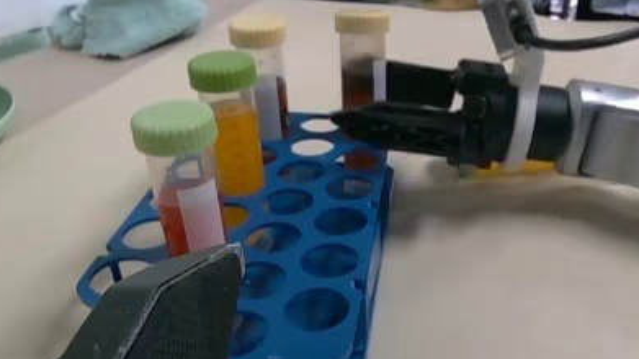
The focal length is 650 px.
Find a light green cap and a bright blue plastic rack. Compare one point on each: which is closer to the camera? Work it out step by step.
Light green cap: pixel (169, 128), depth ≈ 26.0 cm
Bright blue plastic rack: pixel (311, 237), depth ≈ 32.1 cm
Comparison: 26.0 < 32.1
Answer: light green cap
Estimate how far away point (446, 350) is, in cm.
32.7
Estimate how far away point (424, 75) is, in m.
0.435
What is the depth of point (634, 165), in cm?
39.2
